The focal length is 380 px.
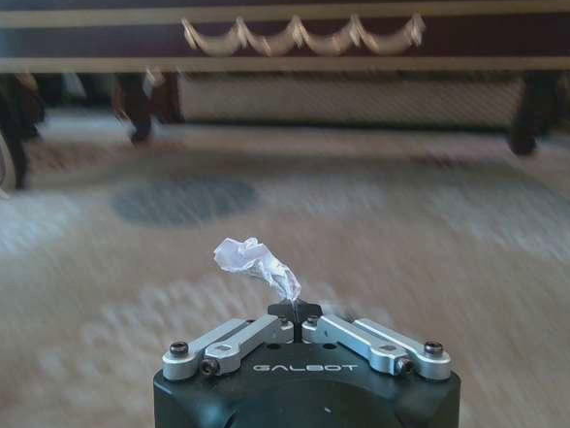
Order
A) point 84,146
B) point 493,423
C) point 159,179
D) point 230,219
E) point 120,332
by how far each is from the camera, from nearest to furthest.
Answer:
point 493,423, point 120,332, point 230,219, point 159,179, point 84,146

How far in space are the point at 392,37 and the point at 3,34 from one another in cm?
81.9

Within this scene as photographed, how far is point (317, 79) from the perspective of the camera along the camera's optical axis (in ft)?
6.028

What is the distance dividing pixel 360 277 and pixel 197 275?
0.257m

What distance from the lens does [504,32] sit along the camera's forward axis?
685mm

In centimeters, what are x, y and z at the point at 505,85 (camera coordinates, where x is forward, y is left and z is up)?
(170.8, -97.3, 56.5)

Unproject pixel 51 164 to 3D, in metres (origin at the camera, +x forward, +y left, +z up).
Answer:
(1.244, 0.779, 0.166)

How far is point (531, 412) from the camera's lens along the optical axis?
0.365m

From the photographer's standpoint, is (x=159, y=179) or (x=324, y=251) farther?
(x=159, y=179)

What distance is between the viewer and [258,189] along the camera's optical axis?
3.327 feet

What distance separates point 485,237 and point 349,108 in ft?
4.067

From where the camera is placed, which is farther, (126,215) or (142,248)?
(126,215)

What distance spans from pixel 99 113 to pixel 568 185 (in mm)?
2568

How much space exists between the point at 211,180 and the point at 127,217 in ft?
1.050

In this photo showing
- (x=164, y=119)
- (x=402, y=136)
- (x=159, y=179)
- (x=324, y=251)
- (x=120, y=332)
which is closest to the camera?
(x=120, y=332)

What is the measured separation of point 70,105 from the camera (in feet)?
8.872

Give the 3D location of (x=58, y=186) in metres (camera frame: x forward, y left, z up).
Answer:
(1.027, 0.625, 0.075)

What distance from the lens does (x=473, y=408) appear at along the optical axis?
1.210ft

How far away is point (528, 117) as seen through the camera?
4.470 feet

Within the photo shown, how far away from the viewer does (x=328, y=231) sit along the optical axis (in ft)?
2.498

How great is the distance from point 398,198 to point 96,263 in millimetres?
693

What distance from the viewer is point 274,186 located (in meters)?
1.034

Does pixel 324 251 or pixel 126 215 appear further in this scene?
pixel 126 215
